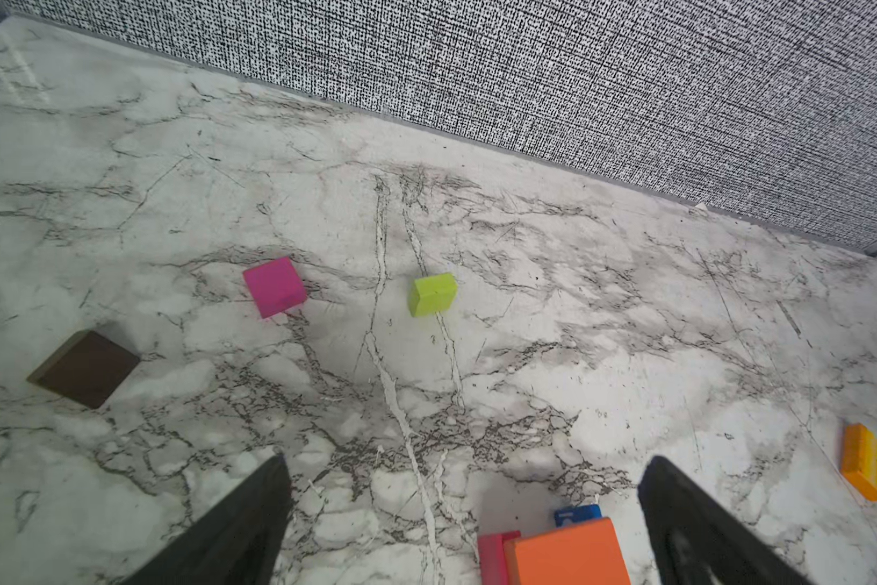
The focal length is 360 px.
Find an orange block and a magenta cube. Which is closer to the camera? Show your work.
Orange block: pixel (867, 454), depth ≈ 32.1 cm
Magenta cube: pixel (273, 281), depth ≈ 24.3 cm
Depths: 24.3 < 32.1
Closer to the camera: magenta cube
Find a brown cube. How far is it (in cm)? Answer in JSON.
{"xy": [90, 364], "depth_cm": 19.1}
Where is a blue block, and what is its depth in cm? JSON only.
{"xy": [574, 512], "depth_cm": 21.4}
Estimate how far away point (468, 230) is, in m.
0.342
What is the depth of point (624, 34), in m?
0.376
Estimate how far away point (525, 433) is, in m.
0.254
